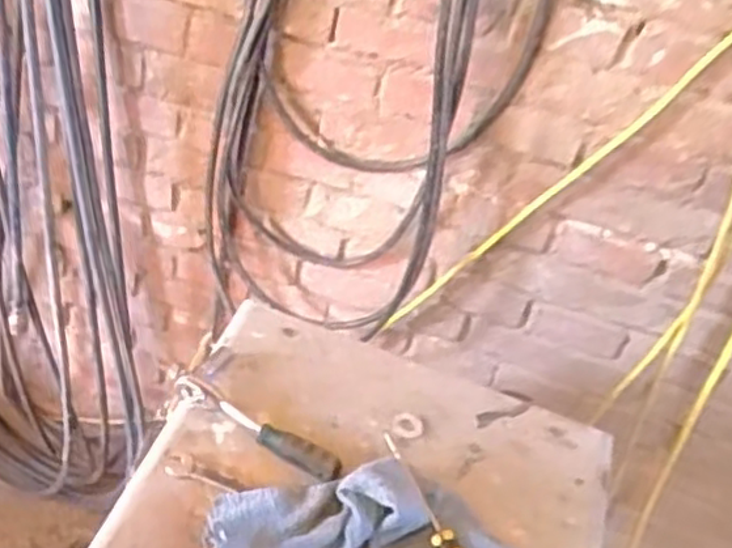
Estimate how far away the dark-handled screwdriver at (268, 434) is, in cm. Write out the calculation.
Opposite edges: (178, 384), (339, 476)
Physical size across the line of sight ≈ 15.0 cm
Size in pixels = √((339 − 178)² + (476 − 384)²) = 185 px
Focal length ≈ 820 px
Distance = focal length × physical size ÷ size in pixels = 820 × 15.0 ÷ 185 = 66.5 cm
